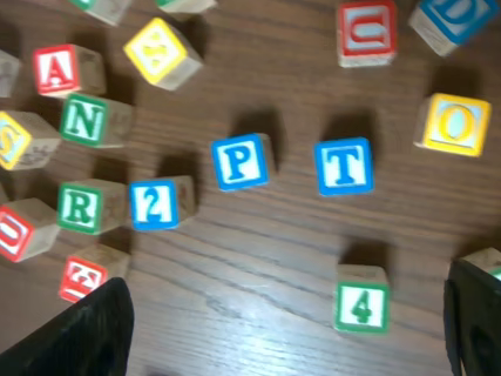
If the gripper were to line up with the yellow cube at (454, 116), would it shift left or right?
right
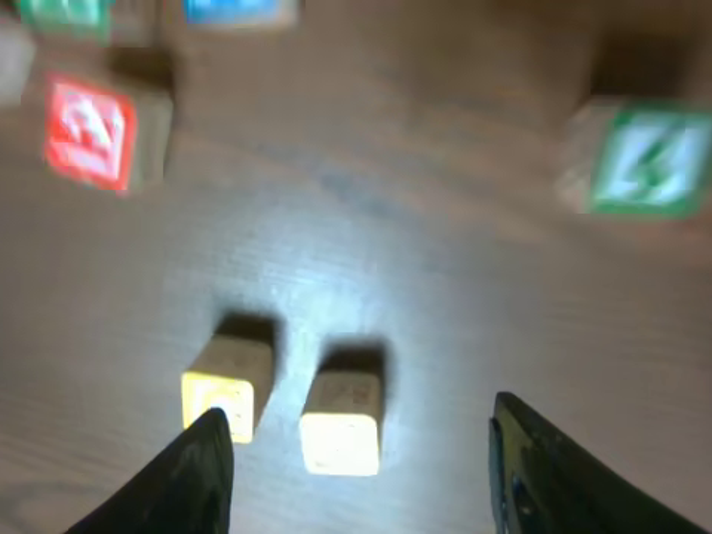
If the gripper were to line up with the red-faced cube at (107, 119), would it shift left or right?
left
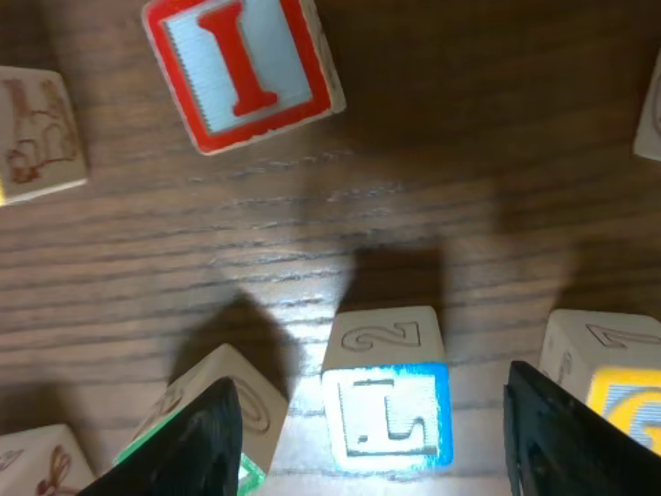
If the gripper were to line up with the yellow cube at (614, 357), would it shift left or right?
right
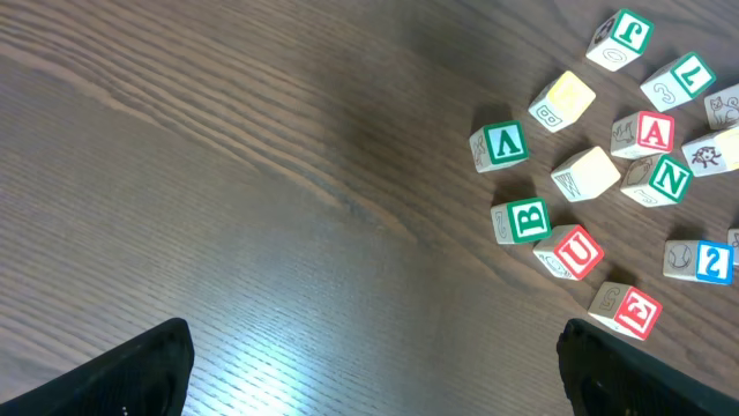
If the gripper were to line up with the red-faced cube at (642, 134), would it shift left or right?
right
